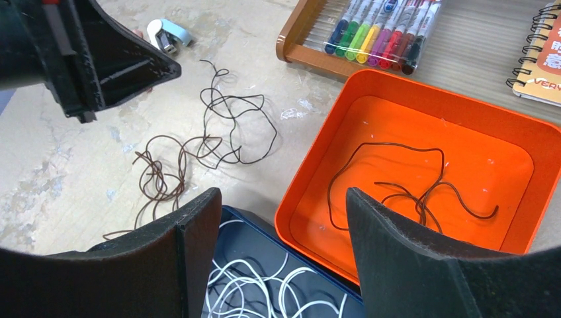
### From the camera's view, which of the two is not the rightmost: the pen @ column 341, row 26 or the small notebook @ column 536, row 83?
the pen

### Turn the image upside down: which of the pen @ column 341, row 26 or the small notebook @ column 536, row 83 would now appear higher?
the small notebook

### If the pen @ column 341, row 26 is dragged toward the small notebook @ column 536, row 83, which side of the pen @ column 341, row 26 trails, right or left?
left

